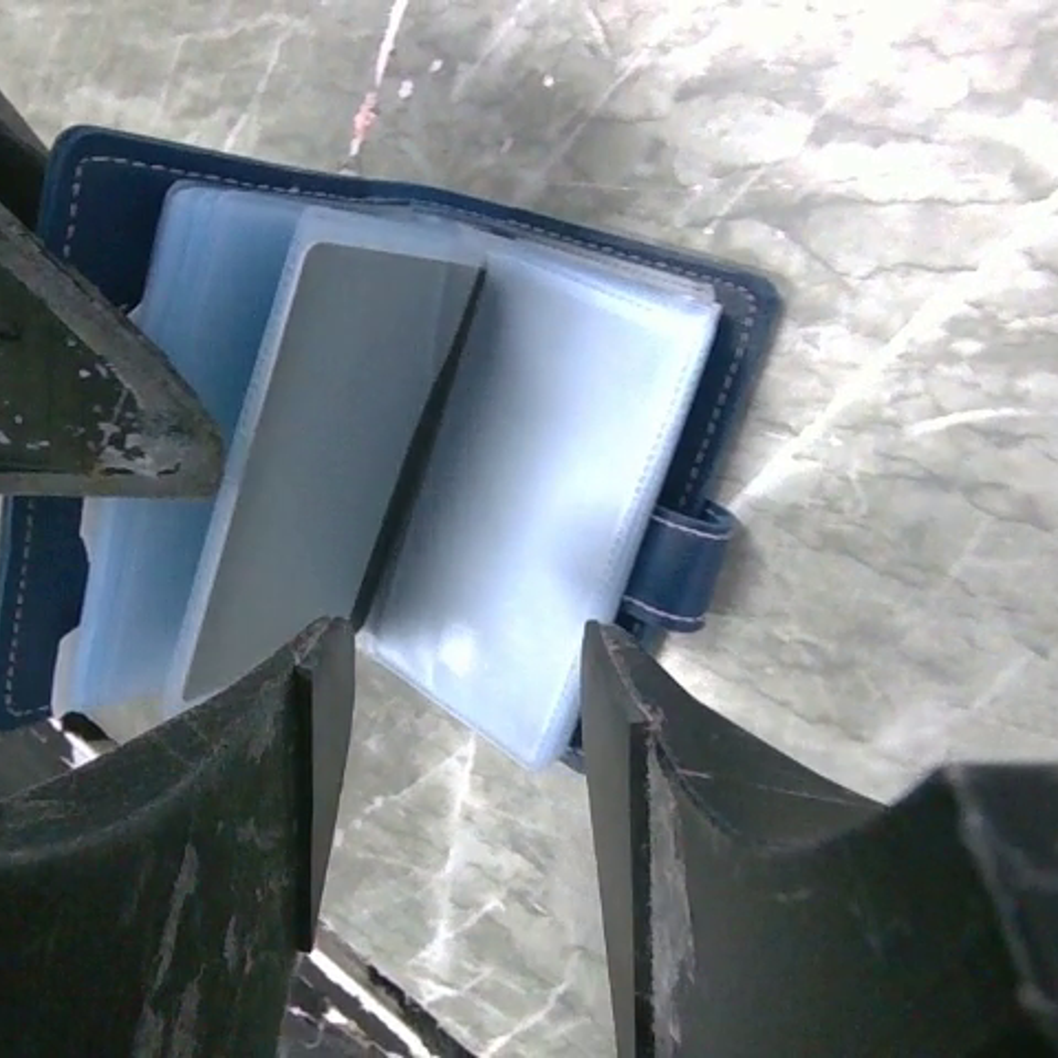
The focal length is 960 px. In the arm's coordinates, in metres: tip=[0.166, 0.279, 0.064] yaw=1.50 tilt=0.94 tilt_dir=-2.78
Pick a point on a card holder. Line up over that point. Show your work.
Card holder: pixel (455, 629)
Spot straight below the gripper: (612, 604)
Offset right in the image ≈ -0.027 m
Offset up in the image ≈ -0.005 m
Image right, in the arm's axes = (cos(yaw), sin(yaw)) = (cos(1.50), sin(1.50)) = (0.071, 0.997)
Image up, in the arm's axes = (-sin(yaw), cos(yaw)) = (-0.997, 0.071)
Move = offset right × image right + offset up × image up = -0.027 × (0.071, 0.997) + (-0.005) × (-0.997, 0.071) = (0.003, -0.027) m
Goal = tip + move = (0.166, 0.279) + (0.003, -0.027) = (0.169, 0.252) m
Distance to move = √(0.003² + (-0.027)²) = 0.027 m
Lined up already (within 0.02 m)? 0.027 ≥ 0.02, so no
